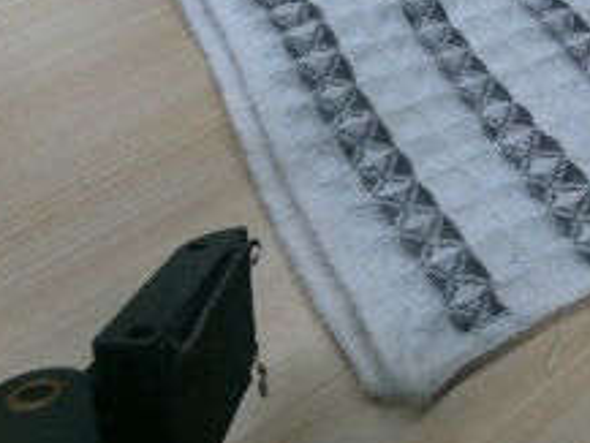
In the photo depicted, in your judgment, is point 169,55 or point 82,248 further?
point 169,55

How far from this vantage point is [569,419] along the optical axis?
0.382 feet

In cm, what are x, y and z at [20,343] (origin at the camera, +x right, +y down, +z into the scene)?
(-5.6, 2.6, 13.4)

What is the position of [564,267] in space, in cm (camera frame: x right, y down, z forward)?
(6.3, 1.1, 13.1)

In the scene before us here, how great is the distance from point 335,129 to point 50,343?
8.1 cm

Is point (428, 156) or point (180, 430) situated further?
point (428, 156)

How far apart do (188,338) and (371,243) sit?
0.070 meters

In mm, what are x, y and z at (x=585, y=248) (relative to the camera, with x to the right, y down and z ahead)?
(70, 7, 133)

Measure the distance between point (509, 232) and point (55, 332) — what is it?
0.339 ft

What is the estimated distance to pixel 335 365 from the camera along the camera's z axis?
0.126m

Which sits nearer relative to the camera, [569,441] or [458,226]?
[569,441]

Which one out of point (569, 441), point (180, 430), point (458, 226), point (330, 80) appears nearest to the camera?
point (180, 430)

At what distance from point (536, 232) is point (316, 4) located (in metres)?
0.091

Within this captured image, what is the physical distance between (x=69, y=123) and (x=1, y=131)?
0.016m

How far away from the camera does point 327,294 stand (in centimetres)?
13.3

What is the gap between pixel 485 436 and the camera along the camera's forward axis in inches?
4.60

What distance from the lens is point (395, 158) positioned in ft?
0.484

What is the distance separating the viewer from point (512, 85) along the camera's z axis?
15.5 cm

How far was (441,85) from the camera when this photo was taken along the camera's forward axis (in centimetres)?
15.7

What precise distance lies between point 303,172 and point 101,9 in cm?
7.9

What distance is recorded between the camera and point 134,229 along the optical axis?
0.472 feet

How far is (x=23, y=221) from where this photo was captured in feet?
0.481

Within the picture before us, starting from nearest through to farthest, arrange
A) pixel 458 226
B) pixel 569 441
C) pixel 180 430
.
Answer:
1. pixel 180 430
2. pixel 569 441
3. pixel 458 226
